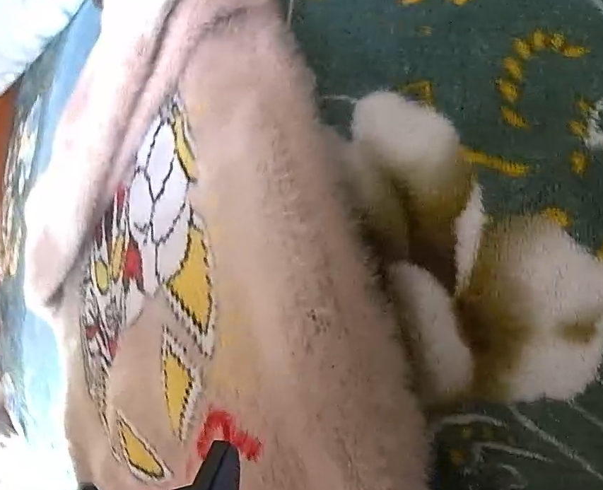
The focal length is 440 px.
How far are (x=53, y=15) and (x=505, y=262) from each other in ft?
2.442

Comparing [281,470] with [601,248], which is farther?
[281,470]

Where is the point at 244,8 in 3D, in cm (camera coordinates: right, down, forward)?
(-2.4, -10.2, 16.5)

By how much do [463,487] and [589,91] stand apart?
0.357ft

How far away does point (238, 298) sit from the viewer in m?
0.138

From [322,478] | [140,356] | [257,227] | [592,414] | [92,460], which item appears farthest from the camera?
[92,460]

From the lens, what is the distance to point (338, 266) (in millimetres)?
116

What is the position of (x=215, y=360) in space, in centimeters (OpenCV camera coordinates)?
(-3.1, 4.0, 14.8)

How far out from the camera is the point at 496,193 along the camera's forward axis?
102 mm

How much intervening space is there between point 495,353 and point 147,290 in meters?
0.156

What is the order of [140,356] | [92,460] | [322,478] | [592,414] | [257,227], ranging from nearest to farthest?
[592,414] < [322,478] < [257,227] < [140,356] < [92,460]

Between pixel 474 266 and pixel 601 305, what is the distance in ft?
0.113

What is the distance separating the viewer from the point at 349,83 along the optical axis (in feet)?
0.462

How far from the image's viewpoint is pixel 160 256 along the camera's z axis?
0.188 metres

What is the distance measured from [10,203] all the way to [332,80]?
858 millimetres

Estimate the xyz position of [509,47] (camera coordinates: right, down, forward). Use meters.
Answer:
(0.055, -0.057, 0.101)

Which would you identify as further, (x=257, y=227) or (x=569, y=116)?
(x=257, y=227)

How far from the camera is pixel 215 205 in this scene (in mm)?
151

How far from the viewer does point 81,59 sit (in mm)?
450

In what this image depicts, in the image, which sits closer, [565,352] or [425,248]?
[565,352]

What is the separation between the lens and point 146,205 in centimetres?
20.2

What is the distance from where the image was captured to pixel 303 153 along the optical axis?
0.131 m

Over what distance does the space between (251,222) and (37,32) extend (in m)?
0.755
